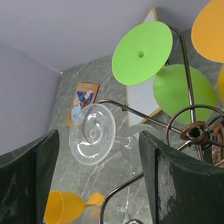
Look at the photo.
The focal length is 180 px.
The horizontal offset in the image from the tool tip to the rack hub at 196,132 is 3.0 in to the right.
